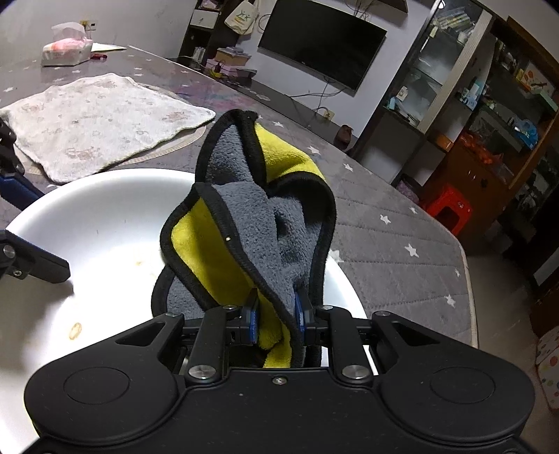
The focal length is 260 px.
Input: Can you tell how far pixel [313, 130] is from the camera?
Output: 173.9 centimetres.
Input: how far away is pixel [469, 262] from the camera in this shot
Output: 204.9 centimetres.
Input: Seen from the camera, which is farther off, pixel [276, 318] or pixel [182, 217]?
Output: Pixel [182, 217].
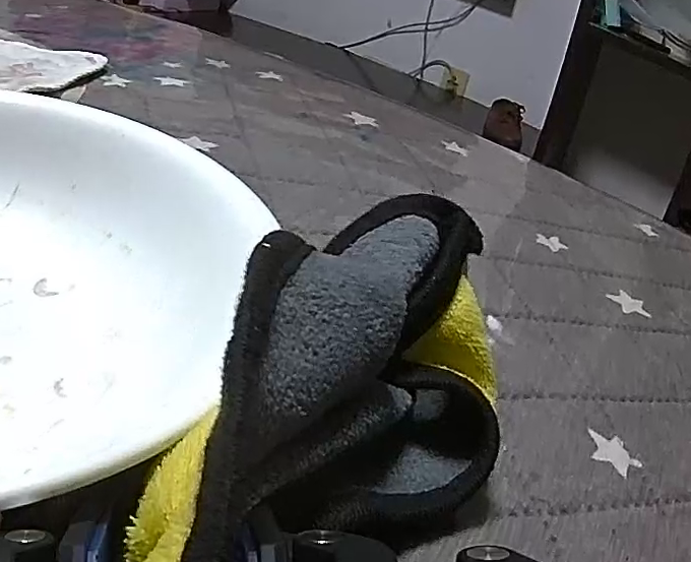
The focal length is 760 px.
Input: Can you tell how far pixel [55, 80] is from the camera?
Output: 42.1 centimetres.
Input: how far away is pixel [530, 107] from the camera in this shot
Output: 224.7 centimetres.
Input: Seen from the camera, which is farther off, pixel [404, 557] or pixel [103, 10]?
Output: Pixel [103, 10].
